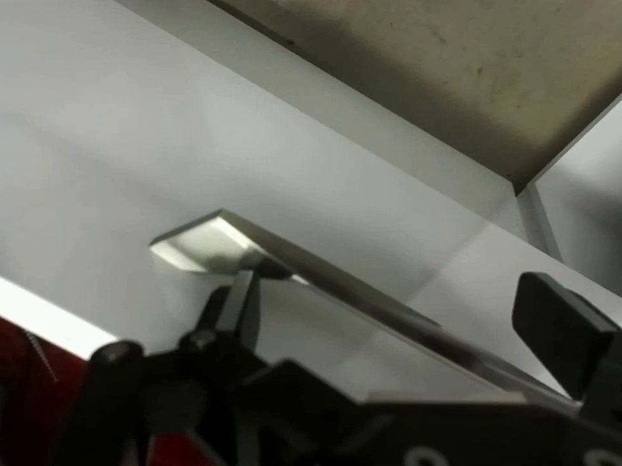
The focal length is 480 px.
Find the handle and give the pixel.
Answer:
(345,294)

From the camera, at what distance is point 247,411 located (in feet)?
0.309

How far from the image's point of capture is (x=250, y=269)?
16.4cm

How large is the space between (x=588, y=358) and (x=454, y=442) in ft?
0.208

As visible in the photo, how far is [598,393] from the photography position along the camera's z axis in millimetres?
92

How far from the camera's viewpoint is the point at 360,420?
8.3 cm

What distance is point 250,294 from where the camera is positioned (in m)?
0.139

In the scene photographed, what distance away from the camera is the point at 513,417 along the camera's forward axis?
0.094m

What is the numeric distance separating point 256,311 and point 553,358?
8.9 cm

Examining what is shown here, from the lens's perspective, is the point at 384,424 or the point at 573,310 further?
the point at 573,310

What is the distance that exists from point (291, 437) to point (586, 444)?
1.88 inches

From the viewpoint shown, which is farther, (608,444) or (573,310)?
(573,310)

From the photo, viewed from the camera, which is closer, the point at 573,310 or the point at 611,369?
the point at 611,369

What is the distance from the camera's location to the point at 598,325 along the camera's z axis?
12.8 cm

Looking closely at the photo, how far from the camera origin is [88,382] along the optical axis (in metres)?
0.097

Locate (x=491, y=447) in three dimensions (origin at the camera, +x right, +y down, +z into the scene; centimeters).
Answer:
(3.2, 3.8, 8.6)

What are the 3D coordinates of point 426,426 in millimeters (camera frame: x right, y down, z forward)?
(21, 35, 88)
